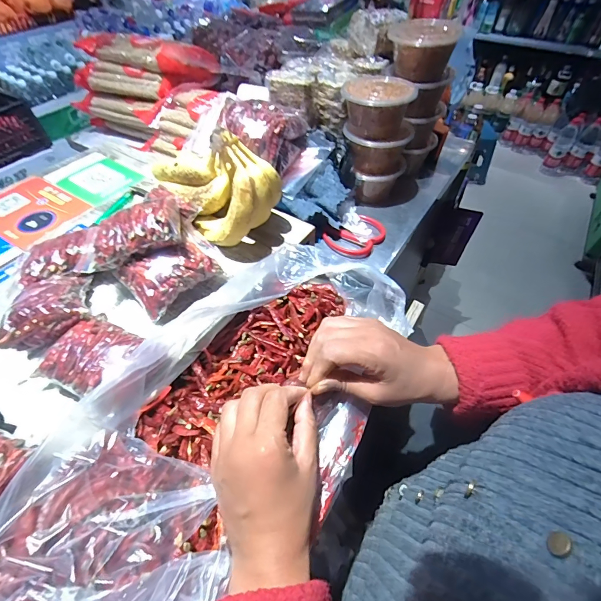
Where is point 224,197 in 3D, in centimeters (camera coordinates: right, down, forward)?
(-9.8, -13.2, 44.0)

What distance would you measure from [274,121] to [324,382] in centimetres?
35.6

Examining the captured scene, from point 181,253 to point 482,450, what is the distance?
347 mm

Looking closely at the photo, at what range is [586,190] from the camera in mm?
1874

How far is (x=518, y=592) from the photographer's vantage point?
16.6cm

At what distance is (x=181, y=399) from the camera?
0.37 meters

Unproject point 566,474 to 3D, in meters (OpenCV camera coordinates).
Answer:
(0.152, 0.099, 0.198)

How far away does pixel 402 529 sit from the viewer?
0.29m

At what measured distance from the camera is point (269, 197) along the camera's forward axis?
425 millimetres

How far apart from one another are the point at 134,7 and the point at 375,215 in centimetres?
176.0

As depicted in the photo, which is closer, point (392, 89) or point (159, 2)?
point (392, 89)

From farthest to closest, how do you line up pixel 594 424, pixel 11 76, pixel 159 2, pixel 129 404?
pixel 159 2, pixel 11 76, pixel 129 404, pixel 594 424

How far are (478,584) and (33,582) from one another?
0.26 meters

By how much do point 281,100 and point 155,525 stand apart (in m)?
0.58

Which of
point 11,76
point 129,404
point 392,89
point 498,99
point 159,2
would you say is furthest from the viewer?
point 498,99

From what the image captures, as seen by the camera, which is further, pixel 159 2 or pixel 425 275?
pixel 159 2

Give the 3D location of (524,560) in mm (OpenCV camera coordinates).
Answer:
(116, 134, 179)

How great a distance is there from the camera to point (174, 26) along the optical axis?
1720 millimetres

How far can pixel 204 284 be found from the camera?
1.402 ft

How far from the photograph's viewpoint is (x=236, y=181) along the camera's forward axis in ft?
1.29

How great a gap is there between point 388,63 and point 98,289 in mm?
568

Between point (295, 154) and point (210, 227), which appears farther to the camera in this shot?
point (295, 154)

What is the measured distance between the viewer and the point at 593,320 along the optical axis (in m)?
0.34
